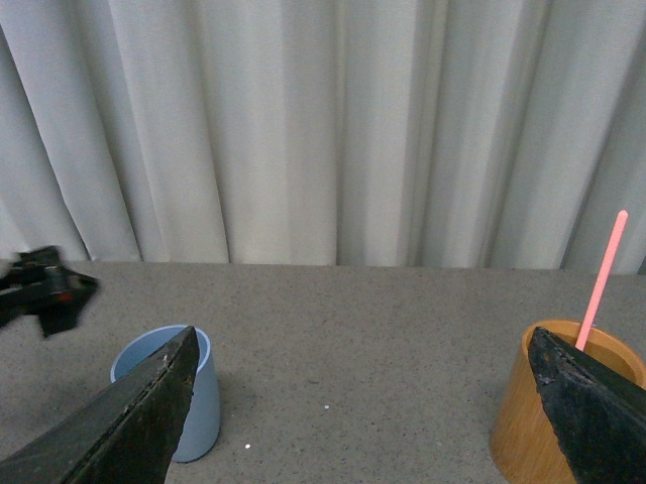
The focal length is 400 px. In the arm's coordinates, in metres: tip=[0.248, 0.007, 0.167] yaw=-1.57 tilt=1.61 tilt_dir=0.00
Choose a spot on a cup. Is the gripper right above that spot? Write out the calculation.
Cup: at (200, 424)
Where the gripper would land: below the image
Offset right in the image ~ -0.119 m
Offset up in the image ~ 0.152 m
Image right, in the arm's axes = (cos(yaw), sin(yaw)) = (cos(-1.57), sin(-1.57)) = (0.001, -1.000)
Image up, in the arm's axes = (-sin(yaw), cos(yaw)) = (1.000, 0.001)
Move = offset right * image right + offset up * image up = -0.119 * (0.001, -1.000) + 0.152 * (1.000, 0.001) = (0.152, 0.119) m
Goal = tip + move = (0.248, 0.007) + (0.152, 0.119) = (0.400, 0.126) m
Distance to move = sqrt(0.152**2 + 0.119**2) = 0.193 m
Lined up (within 0.02 m)? 0.193 >= 0.02, so no
